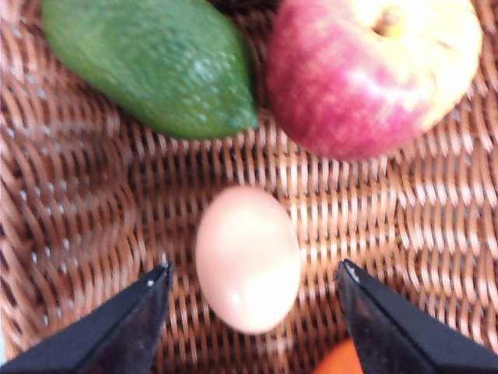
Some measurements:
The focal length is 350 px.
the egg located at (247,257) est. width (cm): 4.2
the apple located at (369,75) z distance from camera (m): 0.101
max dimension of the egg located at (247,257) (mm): 59
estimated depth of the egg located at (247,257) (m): 0.132
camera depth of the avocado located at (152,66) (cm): 11.2
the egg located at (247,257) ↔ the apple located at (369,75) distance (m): 0.075
